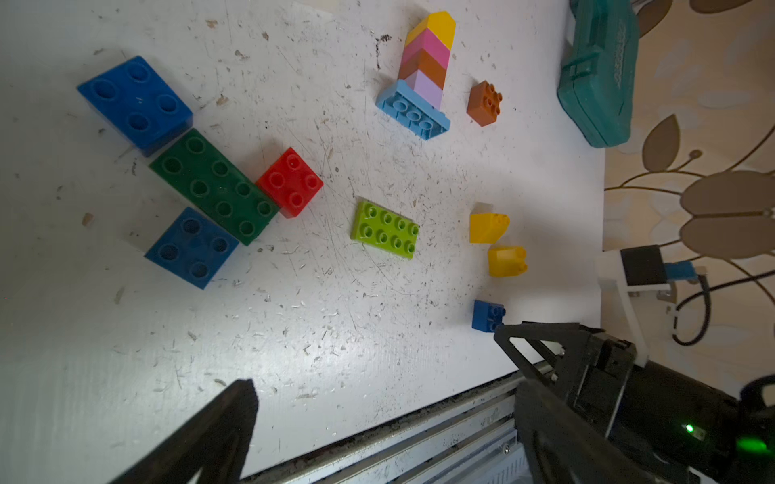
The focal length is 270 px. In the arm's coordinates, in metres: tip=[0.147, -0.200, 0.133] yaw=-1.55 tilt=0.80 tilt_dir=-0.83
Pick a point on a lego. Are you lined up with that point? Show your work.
Lego: at (127, 93)
Where the gripper would land if it went straight down: (281, 320)
Offset right in the image ≈ -0.080 m
Offset up in the image ≈ 0.119 m
Image right, in the arm's axes = (cos(yaw), sin(yaw)) = (cos(-1.55), sin(-1.55)) = (0.021, -1.000)
Image up, in the arm's axes = (-sin(yaw), cos(yaw)) = (1.000, 0.021)
Move = offset right · image right + offset up · image up = -0.080 · (0.021, -1.000) + 0.119 · (1.000, 0.021) = (0.117, 0.082) m
Goal = tip + move = (0.147, -0.200) + (0.117, 0.082) = (0.264, -0.118) m
Distance to move = √(0.117² + 0.082²) = 0.143 m
Lined up (within 0.02 m)? 0.143 ≥ 0.02, so no
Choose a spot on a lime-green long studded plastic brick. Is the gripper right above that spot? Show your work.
Lime-green long studded plastic brick: at (383, 229)
Where the gripper would land if it went straight down: (281, 320)
Offset right in the image ≈ 0.081 m
Offset up in the image ≈ 0.063 m
Image right, in the arm's axes = (cos(yaw), sin(yaw)) = (cos(-1.55), sin(-1.55)) = (0.021, -1.000)
Image up, in the arm's axes = (-sin(yaw), cos(yaw)) = (1.000, 0.021)
Move = offset right · image right + offset up · image up = 0.081 · (0.021, -1.000) + 0.063 · (1.000, 0.021) = (0.065, -0.080) m
Goal = tip + move = (0.147, -0.200) + (0.065, -0.080) = (0.212, -0.280) m
Distance to move = √(0.065² + (-0.080)²) = 0.103 m
Lined up (within 0.02 m)? 0.103 ≥ 0.02, so no
